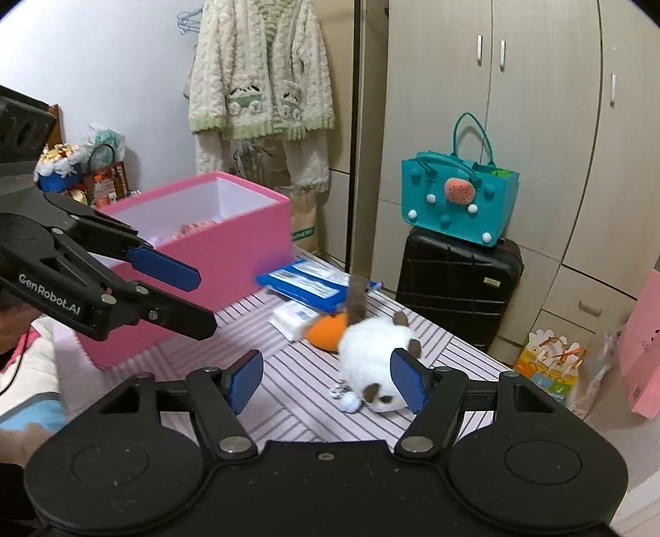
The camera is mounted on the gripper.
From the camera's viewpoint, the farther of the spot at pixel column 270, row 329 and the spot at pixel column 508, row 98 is the spot at pixel column 508, row 98.
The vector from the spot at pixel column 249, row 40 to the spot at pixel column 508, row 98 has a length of 82.8 centimeters.
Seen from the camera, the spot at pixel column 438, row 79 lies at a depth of 73.3 centimeters.
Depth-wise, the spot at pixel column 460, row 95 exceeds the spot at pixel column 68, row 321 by 63.0 centimeters.
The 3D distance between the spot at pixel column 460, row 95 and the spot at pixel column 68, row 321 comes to 99.9 centimeters.
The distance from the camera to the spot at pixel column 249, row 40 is 74.7 centimeters.
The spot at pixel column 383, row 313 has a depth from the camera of 35.2 centimeters.
